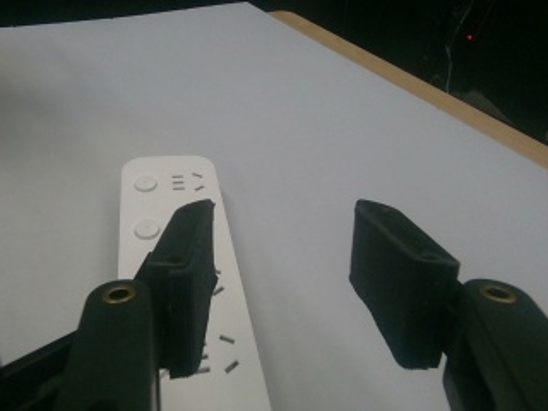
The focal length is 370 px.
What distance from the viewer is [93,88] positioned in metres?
0.386

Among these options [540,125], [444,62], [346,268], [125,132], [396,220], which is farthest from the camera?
[444,62]

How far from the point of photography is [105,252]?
0.243 m

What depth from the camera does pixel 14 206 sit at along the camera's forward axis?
0.838ft

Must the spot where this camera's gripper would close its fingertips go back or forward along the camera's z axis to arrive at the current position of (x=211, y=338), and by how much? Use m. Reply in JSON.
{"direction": "forward", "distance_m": 0.068}

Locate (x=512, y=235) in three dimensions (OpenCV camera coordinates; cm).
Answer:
(20.2, 2.6, 33.3)

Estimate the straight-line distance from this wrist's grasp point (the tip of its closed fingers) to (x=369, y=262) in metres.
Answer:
0.033

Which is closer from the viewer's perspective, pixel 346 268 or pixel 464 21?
pixel 346 268

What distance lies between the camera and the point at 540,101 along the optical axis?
1793 mm

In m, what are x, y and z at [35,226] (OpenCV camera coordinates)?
(-0.167, 0.015, 0.246)

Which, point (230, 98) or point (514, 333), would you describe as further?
point (230, 98)

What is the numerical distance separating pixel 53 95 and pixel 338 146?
0.296 m

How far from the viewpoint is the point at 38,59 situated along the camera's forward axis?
0.409 meters

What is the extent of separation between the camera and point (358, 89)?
487 millimetres

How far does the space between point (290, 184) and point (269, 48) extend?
0.975 ft

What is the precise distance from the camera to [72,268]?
0.753 feet

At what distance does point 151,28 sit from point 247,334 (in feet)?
1.632

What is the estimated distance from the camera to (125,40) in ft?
1.591

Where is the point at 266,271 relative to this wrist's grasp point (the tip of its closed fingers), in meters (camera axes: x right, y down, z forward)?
(-0.005, 0.039, 0.145)

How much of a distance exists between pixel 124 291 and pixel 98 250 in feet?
0.649

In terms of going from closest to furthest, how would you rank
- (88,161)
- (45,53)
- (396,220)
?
(396,220) → (88,161) → (45,53)

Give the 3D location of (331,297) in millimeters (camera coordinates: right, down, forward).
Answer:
(38, 61, 253)

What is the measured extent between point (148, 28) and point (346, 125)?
0.331 m

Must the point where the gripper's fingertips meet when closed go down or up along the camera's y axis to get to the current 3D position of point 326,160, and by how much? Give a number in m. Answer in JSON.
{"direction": "up", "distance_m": 0.050}

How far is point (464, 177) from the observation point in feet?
1.255

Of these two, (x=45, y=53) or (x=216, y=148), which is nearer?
(x=216, y=148)

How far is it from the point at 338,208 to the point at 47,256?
22.2cm
